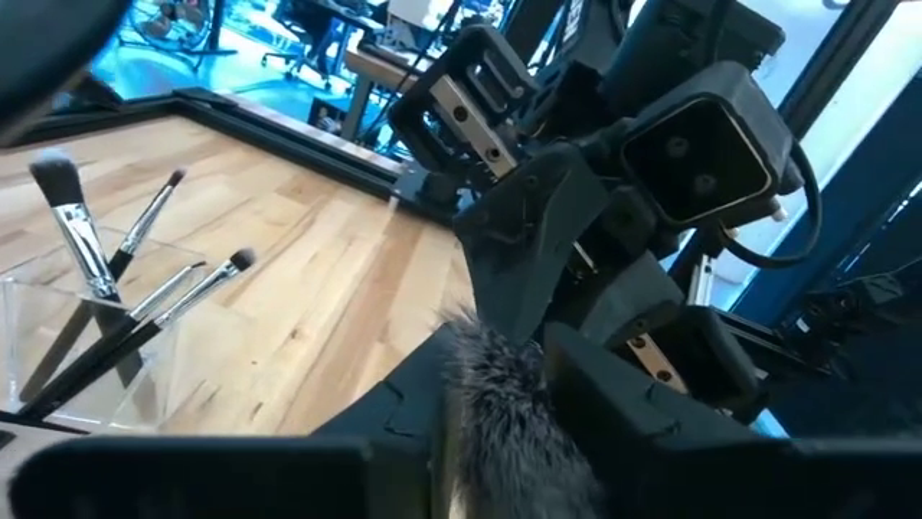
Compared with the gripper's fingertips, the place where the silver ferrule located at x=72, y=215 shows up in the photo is higher.
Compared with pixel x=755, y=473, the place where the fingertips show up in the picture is higher.
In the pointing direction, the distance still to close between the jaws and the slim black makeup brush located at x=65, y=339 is 107 mm.
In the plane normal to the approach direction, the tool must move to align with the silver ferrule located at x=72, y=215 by 198 mm to the left and 2 mm up.
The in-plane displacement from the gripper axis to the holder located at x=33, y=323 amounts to 228 mm to the left and 52 mm down.
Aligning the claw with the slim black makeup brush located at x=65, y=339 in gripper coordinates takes 210 mm to the left and 59 mm down.
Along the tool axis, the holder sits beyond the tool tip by 112 mm.
